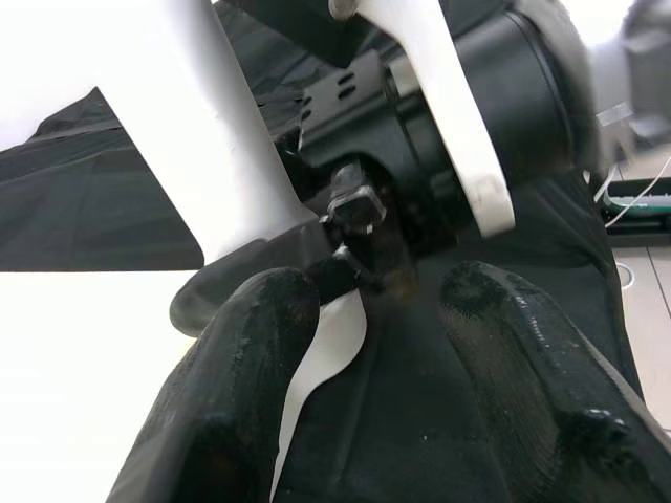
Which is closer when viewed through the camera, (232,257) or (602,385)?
(602,385)

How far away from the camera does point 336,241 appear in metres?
0.113

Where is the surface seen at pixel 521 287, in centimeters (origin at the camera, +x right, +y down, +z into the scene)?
(3.2, 0.6, 7.6)

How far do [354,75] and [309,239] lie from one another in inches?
1.86

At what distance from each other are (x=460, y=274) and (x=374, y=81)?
0.174ft

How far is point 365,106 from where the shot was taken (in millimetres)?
106

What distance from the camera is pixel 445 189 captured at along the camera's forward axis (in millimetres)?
105

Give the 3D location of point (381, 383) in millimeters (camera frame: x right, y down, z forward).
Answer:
(19, 61, 197)

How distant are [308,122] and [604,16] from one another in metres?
0.072

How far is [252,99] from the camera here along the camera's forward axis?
0.138 meters

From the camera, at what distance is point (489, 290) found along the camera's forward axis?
80 millimetres

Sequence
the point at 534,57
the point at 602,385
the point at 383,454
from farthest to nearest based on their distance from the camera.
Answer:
the point at 383,454, the point at 534,57, the point at 602,385

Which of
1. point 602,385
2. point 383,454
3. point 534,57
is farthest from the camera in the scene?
point 383,454

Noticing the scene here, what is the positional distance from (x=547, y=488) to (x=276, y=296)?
2.16 inches

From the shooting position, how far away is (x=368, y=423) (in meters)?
0.186

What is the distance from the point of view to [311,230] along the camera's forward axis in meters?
0.116

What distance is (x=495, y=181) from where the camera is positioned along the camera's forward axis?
0.099 m

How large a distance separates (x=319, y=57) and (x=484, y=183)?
5.4 centimetres

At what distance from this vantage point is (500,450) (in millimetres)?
71

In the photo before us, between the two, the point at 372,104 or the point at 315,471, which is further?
the point at 315,471

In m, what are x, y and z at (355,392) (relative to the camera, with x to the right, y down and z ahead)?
(0.007, 0.066, 0.199)

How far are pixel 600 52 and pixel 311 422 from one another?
0.174 meters

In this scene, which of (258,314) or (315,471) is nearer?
(258,314)
